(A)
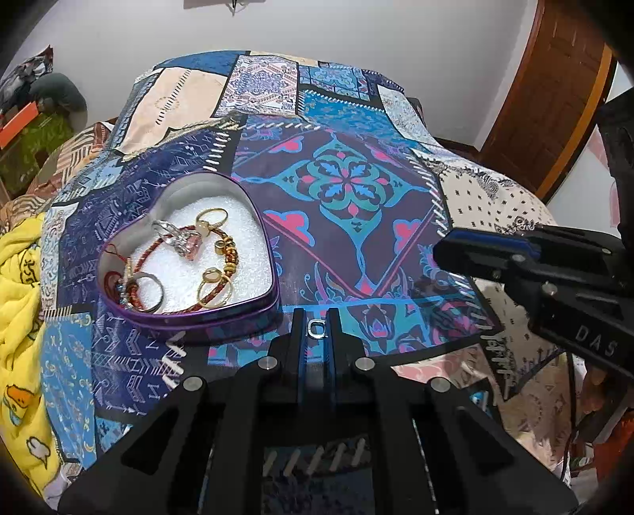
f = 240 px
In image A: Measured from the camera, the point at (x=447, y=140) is 64.9 inches away.
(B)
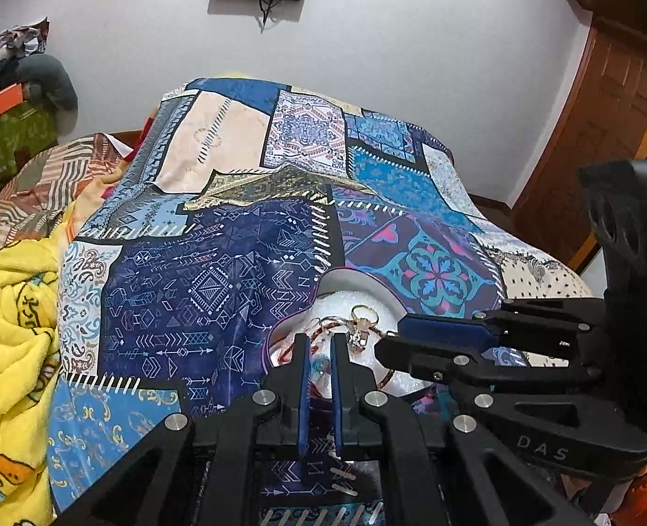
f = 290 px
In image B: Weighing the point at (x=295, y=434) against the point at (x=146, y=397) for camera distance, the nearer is the point at (x=295, y=434).
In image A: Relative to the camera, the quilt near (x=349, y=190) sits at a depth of 7.3 inches.
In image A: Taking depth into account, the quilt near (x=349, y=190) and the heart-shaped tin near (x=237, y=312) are 5.1 inches apart.
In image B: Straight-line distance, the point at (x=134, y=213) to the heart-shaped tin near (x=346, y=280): 9.2 inches.
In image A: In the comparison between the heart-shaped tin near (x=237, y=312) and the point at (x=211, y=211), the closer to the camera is the heart-shaped tin near (x=237, y=312).
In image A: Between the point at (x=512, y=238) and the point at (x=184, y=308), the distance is 6.2 inches.
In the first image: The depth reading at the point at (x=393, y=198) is 7.5 inches.
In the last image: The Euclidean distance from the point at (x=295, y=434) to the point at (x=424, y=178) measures 25.7 inches.
